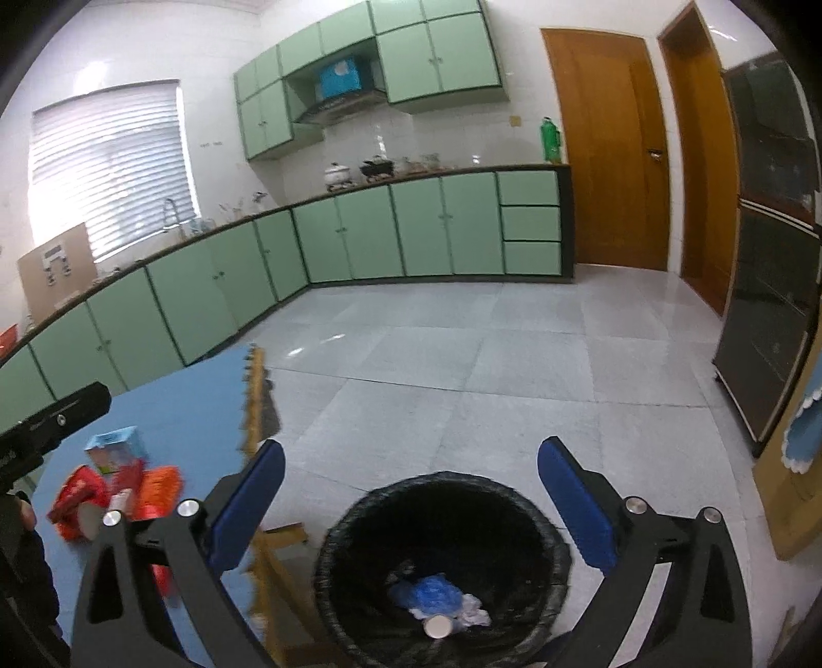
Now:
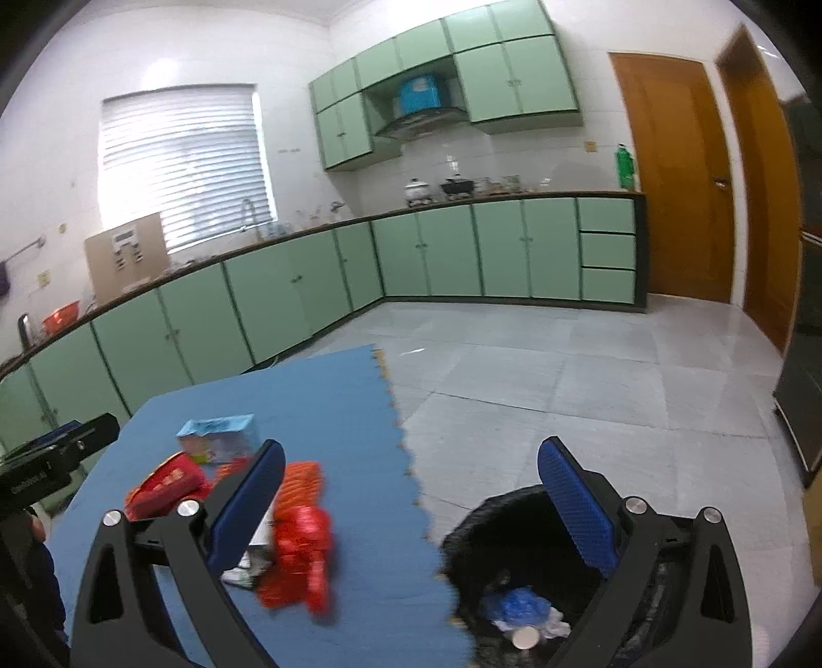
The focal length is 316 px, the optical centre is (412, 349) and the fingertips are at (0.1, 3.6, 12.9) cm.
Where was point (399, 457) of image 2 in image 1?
[236, 462]
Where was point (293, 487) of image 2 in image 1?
[152, 490]
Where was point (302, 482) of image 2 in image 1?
[161, 485]
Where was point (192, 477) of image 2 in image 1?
[91, 486]
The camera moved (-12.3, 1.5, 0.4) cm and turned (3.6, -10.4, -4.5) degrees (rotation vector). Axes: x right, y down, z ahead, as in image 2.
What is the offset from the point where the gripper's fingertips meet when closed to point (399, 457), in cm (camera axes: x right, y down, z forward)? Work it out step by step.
Match in image 1: (236, 462)
Lens distortion: too large to triangulate
Depth by eye ~ 29.0 cm
Right of the camera ~ -1.2 cm
Down from the camera ~ 10.3 cm
Offset = (right, down, depth) - fingertips = (-1.2, 10.3, 29.0) - (0.1, 3.6, 12.9) = (-1.3, 6.7, 16.1) cm
Would closing now pinch that exact spot? no
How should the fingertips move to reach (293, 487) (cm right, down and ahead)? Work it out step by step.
Match in image 1: (152, 490)
Lens distortion: too large to triangulate
Depth by eye ~ 24.6 cm
Right of the camera ~ -10.5 cm
Down from the camera ~ 12.2 cm
Offset = (right, down, depth) - fingertips = (-10.5, 12.2, 24.6) - (0.1, 3.6, 12.9) = (-10.6, 8.6, 11.7) cm
Would closing now pinch that exact spot? no
